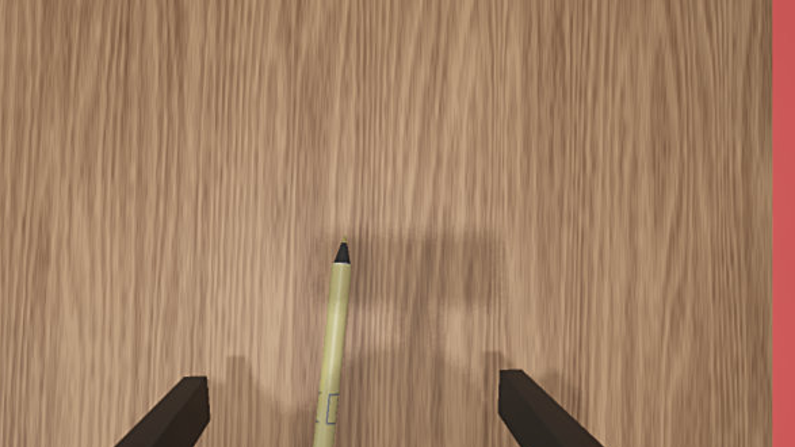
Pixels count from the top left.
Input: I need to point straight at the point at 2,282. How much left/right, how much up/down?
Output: It needs 5.6 inches to the left and 1.1 inches up.
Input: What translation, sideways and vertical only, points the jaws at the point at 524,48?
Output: Translate 2.8 inches to the right and 4.8 inches up.
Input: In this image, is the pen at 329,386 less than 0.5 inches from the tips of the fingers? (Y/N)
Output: N
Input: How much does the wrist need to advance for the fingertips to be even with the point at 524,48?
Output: 2.5 inches more.
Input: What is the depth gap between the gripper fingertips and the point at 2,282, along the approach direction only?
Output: 1.9 inches or so.
